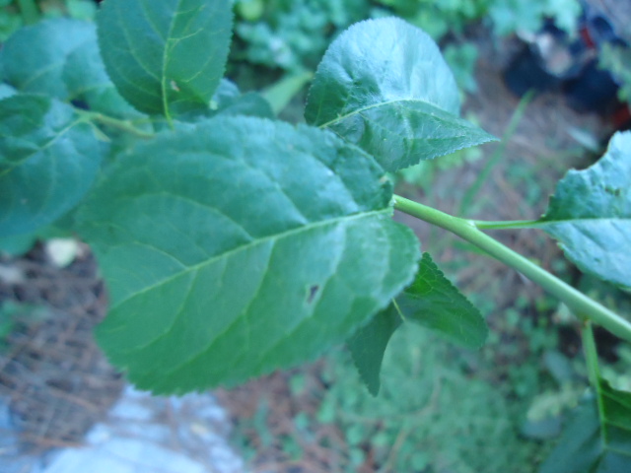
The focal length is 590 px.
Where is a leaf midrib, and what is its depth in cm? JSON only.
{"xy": [248, 246], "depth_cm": 12.7}
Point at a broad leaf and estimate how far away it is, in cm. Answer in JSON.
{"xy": [240, 249], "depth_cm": 12.7}
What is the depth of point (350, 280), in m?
0.13
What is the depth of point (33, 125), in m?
0.17
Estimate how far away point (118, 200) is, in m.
0.13
